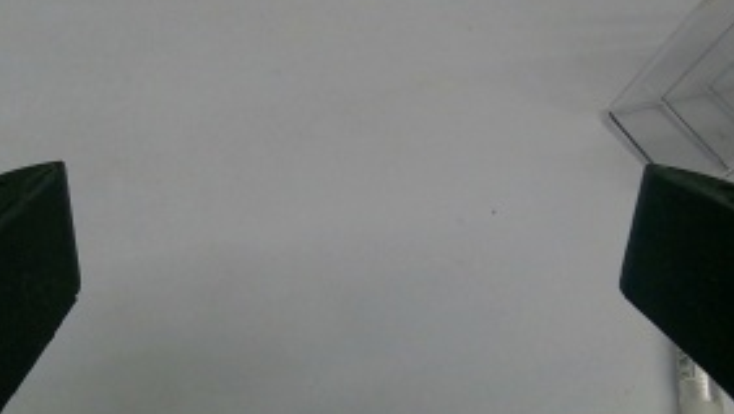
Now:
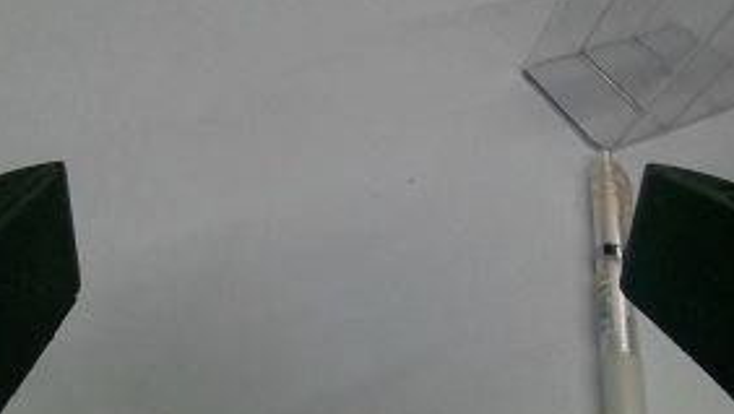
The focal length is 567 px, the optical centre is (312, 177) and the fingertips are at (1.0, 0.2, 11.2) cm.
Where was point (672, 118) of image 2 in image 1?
out of view
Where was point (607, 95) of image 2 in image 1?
[689, 144]
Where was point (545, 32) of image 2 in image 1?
[634, 82]
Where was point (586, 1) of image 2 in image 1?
[679, 56]
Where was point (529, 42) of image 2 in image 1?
[615, 91]
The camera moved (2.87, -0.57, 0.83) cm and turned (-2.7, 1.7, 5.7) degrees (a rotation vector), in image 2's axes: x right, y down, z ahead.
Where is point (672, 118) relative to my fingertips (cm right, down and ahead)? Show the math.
Match in image 1: out of view, so can't triangulate
Estimated depth ≈ 25.5 cm
Right of the camera ≈ 16.4 cm
Down from the camera ≈ -2.7 cm
From the fingertips = (right, down, depth) − fingertips = (16.4, -2.7, 25.5) − (1.0, 0.2, 11.2) = (15.4, -2.9, 14.3) cm
Would closing now pinch that exact spot? no
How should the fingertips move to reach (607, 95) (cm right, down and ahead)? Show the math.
Match in image 1: (689, 144)
Lens distortion: small
Corrected for the turn = (689, 144) rotated by (2.7, -1.7, -5.7) degrees = (661, 82)
Disparity in x = 661 − 607 = 54 px
Pixels from centre = 661 − 312 = 349 px
Depth = (focal length × move right − pixels from centre × move ahead) / disparity = (567 × 2.87 − 349 × 0.83) / 54 = (1627.29 − 289.67) / 54 = 1337.62 / 54 = 24.8 cm
Right of the camera = (x − centre x) × depth / focal length = (607 − 312) × 24.8 / 567 = 12.9 cm
Down from the camera = (y − centre y) × depth / focal length = (95 − 177) × 24.8 / 567 = -3.6 cm
From the fingertips = (right, down, depth) − fingertips = (12.9, -3.6, 24.8) − (1.0, 0.2, 11.2) = (11.9, -3.8, 13.6) cm
Would closing now pinch that exact spot? no
